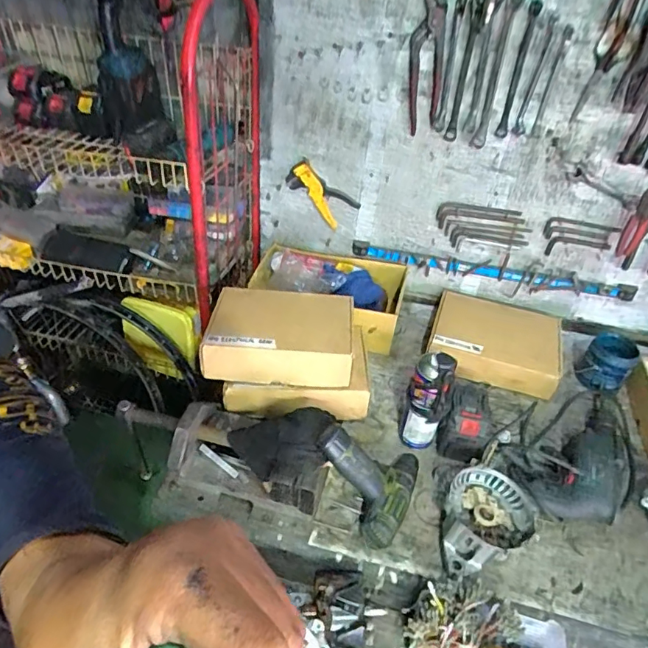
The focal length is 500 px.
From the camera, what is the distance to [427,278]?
4.090ft

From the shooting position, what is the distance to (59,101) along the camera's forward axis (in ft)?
3.651

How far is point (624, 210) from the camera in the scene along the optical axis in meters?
1.036

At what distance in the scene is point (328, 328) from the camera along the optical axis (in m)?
0.951

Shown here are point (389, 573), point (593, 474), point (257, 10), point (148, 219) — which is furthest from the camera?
point (148, 219)

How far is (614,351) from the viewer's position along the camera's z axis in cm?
109.2

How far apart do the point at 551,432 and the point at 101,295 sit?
1061mm

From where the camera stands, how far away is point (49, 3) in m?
1.081

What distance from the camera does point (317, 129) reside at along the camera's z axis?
1.095m

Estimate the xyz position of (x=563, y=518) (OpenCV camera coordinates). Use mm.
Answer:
(395, 321, 827)

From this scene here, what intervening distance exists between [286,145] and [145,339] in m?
0.603

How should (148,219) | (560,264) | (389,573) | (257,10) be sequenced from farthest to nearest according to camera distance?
(148,219)
(560,264)
(257,10)
(389,573)

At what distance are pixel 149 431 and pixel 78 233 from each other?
604mm

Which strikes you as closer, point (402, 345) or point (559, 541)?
point (559, 541)

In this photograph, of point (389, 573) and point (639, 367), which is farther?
point (639, 367)

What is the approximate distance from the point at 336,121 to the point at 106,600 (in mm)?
1070

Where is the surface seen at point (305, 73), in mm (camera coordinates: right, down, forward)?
(-38, -522, 1043)

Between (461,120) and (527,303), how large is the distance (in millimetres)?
482

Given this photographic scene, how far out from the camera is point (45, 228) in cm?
122.4

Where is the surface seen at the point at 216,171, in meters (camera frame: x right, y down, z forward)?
(-0.231, -0.325, 1.073)

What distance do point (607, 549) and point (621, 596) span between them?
0.234ft

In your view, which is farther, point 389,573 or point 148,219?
point 148,219

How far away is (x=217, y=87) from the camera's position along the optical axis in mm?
1072
